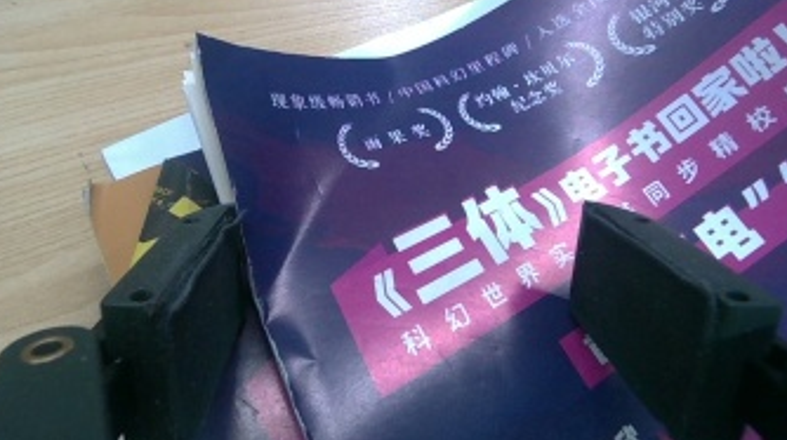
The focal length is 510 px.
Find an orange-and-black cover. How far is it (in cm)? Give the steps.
Location: (142, 215)
Opposite edges: (98, 234), (214, 194)
Size in pixels = sqrt((214 - 98)**2 + (234 - 194)**2) = 123 px
Real size ~ 2.2 cm
Depth = focal length * real size / size in pixels = 510 * 2.2 / 123 = 9.1 cm
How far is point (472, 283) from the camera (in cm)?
9.2
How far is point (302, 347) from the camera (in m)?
0.082
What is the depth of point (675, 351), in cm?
6.6
